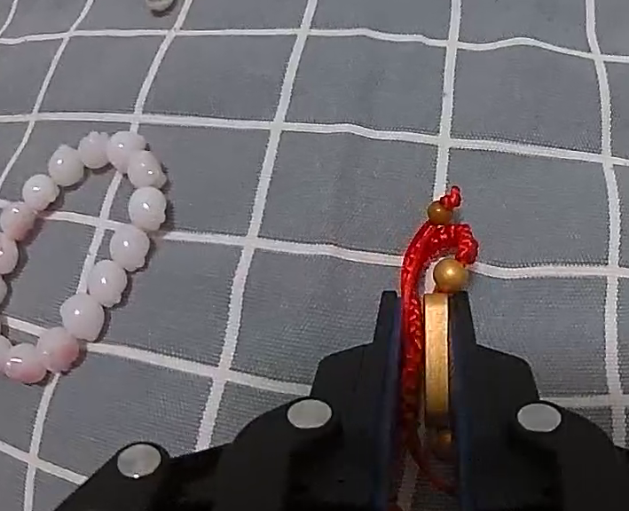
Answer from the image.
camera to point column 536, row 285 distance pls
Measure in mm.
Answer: Close to 129 mm.
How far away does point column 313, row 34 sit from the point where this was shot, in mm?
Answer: 168 mm.
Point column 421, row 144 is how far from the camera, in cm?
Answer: Approximately 14.9 cm.
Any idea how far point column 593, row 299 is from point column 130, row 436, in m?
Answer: approx 0.123 m
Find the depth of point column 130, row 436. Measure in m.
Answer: Its depth is about 0.131 m.
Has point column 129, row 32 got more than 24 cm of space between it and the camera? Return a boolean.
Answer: False
